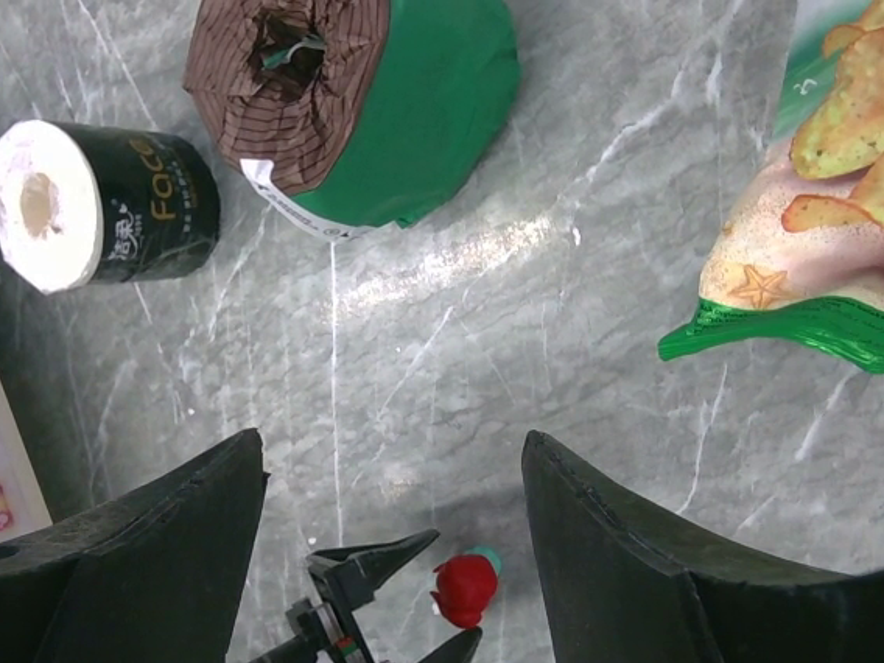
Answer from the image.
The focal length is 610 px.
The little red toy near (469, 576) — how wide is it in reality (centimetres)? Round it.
4
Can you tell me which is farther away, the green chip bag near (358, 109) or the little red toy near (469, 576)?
little red toy
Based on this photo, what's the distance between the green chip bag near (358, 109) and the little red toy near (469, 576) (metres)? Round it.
0.26
